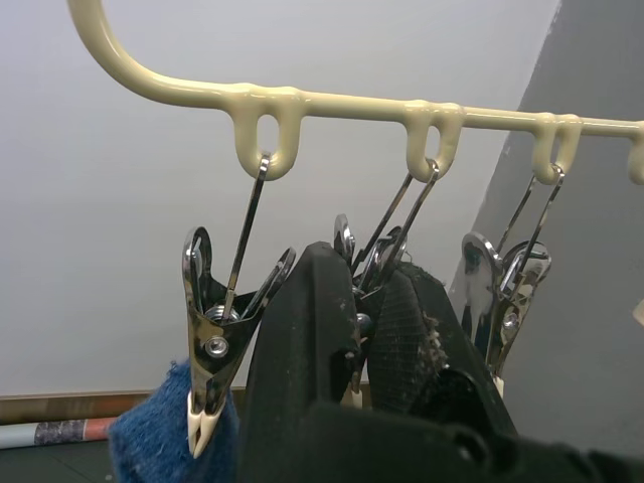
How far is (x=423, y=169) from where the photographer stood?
10.3 cm

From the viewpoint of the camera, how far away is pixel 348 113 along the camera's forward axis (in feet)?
0.341

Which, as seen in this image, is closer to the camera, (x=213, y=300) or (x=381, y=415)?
(x=381, y=415)

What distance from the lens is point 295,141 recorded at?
0.340 ft

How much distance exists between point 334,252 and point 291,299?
0.017 metres

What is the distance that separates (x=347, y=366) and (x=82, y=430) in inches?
41.49

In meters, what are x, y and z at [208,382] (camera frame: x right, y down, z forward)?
(-0.028, 0.035, 0.096)

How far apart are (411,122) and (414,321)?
0.176 feet

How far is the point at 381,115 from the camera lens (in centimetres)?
10.4

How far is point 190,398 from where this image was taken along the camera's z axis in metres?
0.112

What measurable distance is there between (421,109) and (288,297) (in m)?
0.058

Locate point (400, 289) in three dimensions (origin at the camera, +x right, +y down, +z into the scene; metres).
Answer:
(0.017, 0.010, 0.083)

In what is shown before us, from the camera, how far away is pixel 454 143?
0.354 ft

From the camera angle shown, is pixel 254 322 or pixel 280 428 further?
pixel 254 322

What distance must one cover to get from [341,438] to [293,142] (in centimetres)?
7.5

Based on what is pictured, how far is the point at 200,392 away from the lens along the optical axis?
0.324 feet

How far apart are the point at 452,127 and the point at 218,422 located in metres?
0.111

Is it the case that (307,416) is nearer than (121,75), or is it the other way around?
(307,416)

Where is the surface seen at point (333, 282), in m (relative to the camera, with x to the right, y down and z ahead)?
(0.002, 0.008, 0.079)

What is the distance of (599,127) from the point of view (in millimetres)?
117

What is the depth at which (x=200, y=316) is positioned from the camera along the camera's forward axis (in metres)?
0.093
